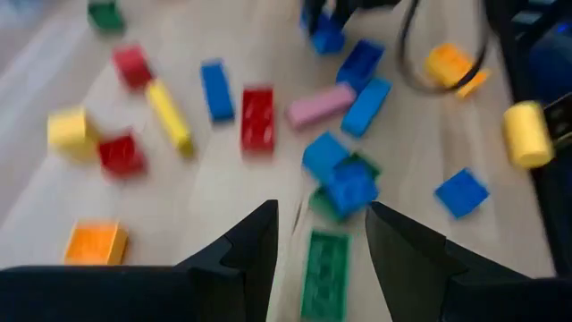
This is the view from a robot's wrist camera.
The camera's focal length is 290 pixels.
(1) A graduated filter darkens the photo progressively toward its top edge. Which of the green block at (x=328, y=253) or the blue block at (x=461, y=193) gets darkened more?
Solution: The blue block.
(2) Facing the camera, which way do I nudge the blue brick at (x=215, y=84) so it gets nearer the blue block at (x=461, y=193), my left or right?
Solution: Left.
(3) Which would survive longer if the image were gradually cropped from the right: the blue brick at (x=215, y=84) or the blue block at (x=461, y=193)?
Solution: The blue brick.
